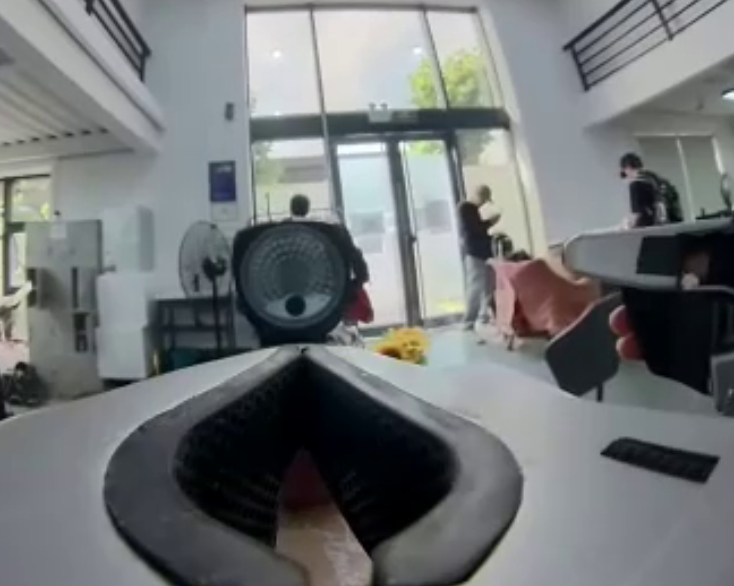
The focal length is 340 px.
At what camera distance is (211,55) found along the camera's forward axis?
302.1cm

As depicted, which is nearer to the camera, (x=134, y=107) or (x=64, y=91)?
(x=64, y=91)

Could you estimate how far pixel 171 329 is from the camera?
10.531 ft

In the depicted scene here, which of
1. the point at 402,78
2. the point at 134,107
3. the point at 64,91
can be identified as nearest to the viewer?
the point at 64,91

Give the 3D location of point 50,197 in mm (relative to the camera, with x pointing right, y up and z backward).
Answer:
(-3494, 825, -2750)

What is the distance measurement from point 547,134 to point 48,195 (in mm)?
6478

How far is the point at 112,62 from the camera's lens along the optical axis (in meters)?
1.692

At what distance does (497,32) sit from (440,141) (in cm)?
190.9

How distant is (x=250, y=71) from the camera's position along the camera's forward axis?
11.027 feet

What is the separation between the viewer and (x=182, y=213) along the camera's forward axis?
3.180 m

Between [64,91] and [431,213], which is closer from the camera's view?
[64,91]

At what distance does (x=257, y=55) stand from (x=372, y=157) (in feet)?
6.454

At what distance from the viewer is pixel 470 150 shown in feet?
13.845

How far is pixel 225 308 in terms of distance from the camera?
3394 millimetres

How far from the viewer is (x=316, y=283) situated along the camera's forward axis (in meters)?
0.767

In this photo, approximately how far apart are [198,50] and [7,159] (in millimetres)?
2738

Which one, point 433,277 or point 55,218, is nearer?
point 55,218

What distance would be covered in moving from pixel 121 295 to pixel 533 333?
147.23 inches

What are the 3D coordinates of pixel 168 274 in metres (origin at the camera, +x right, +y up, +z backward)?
(-2.014, 0.094, -3.212)

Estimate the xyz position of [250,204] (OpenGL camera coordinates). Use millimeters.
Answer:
(-1207, 888, -3360)

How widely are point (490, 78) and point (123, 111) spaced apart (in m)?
4.709

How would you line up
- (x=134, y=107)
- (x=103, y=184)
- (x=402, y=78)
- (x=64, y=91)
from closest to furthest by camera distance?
(x=64, y=91)
(x=134, y=107)
(x=103, y=184)
(x=402, y=78)

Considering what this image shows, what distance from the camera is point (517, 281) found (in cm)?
284.9
